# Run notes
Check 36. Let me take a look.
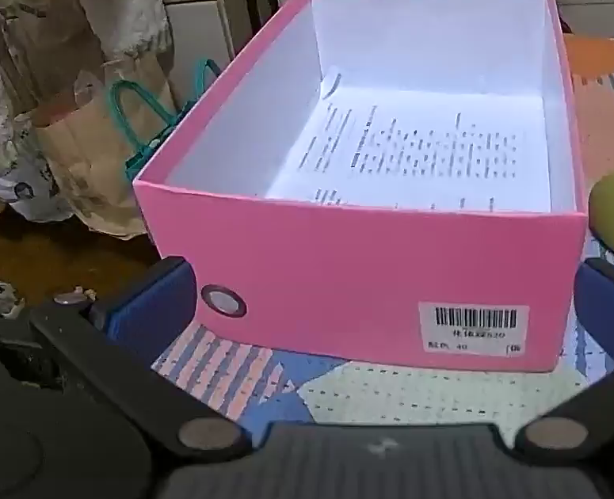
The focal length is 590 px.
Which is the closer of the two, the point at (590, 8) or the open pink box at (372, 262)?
open pink box at (372, 262)
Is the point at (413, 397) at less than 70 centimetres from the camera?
yes
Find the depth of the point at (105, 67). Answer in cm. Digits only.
116.3
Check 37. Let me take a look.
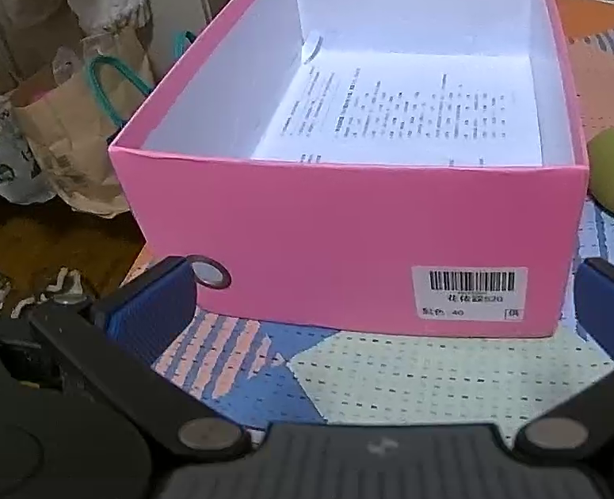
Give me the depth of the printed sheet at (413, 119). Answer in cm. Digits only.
41.5
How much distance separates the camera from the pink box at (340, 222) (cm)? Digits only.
23.9
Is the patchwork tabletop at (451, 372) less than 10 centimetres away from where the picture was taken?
no
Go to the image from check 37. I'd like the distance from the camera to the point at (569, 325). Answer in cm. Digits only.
27.5
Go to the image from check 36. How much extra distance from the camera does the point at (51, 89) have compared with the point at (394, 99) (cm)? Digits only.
95.4
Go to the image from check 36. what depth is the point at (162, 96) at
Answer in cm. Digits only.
124.5
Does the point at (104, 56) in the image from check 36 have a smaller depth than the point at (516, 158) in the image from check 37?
no
